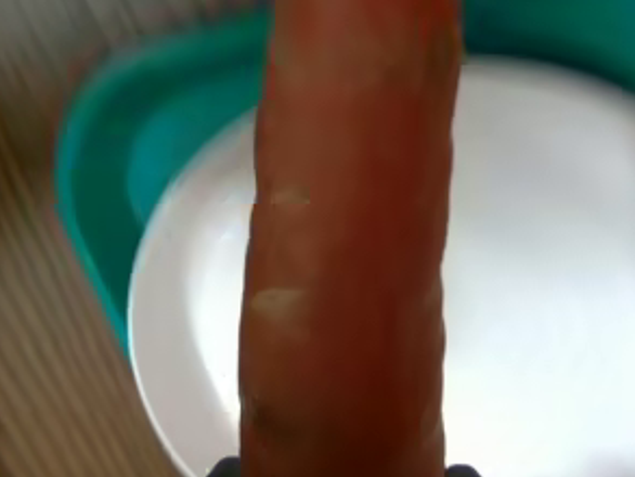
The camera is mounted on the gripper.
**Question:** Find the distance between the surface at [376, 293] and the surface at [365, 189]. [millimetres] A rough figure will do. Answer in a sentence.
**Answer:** From the surface at [376, 293] to the surface at [365, 189] it is 10 mm.

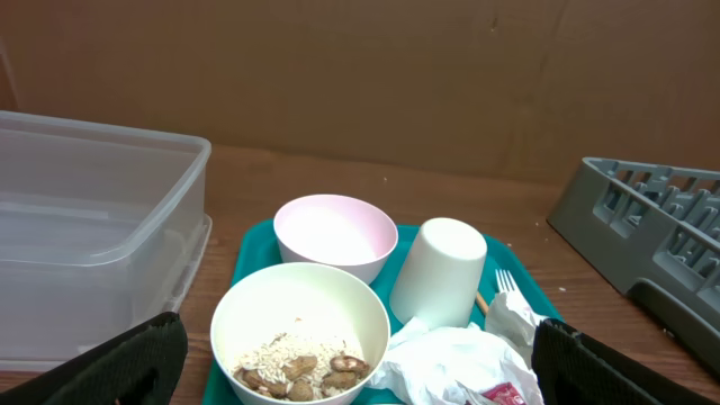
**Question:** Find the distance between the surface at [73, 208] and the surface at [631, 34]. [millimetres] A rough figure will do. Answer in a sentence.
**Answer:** From the surface at [73, 208] to the surface at [631, 34] it is 779 mm.

